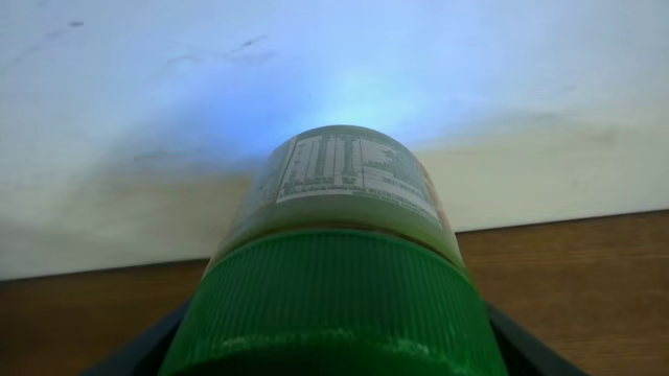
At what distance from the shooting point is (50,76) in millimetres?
173

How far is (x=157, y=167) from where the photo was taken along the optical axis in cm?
23.0

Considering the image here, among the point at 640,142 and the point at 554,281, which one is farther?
the point at 554,281

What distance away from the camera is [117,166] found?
0.230 metres

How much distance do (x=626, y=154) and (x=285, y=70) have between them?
22.0cm

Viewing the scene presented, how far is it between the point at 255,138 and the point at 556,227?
24.7cm

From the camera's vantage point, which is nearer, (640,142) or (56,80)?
(56,80)

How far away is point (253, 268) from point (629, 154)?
0.851ft

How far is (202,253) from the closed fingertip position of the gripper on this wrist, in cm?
27.0

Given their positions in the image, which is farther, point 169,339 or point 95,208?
point 95,208

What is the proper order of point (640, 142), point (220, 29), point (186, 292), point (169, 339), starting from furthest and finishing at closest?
point (186, 292), point (640, 142), point (220, 29), point (169, 339)

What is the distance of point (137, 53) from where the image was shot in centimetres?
16.2

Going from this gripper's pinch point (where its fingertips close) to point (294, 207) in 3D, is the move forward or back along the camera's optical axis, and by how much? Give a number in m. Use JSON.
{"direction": "back", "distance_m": 0.022}

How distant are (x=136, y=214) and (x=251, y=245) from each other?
25.7 centimetres

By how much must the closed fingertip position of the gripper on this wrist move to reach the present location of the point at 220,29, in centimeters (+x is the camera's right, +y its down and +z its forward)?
(-5.0, -10.6, 5.8)

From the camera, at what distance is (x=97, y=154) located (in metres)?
0.219

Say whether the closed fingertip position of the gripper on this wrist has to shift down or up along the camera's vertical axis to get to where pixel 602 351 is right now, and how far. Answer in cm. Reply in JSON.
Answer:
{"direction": "down", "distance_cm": 7.4}

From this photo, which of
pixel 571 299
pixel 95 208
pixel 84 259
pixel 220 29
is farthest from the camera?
pixel 84 259

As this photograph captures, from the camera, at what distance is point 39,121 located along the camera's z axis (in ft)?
0.647

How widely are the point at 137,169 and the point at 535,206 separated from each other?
29.4 cm

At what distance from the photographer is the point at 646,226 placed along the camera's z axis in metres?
0.259

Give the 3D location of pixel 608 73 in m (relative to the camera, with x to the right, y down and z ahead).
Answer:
(0.139, -0.057, 0.169)

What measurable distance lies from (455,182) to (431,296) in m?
0.197

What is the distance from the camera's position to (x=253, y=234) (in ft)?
0.228

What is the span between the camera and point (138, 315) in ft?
1.040

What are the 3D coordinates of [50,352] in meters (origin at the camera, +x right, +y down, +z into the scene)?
(-0.265, 0.157, 0.317)

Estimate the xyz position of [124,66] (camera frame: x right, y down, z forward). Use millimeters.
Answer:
(-103, -60, 167)
